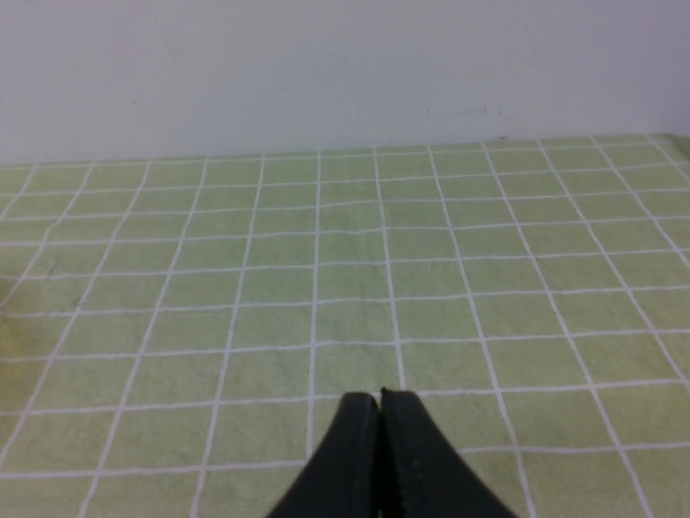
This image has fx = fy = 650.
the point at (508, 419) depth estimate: 31.7 cm
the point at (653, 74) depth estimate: 56.3 cm
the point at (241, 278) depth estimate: 42.1 cm
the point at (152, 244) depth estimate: 45.9 cm
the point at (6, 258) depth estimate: 44.8 cm
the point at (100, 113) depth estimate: 55.8 cm
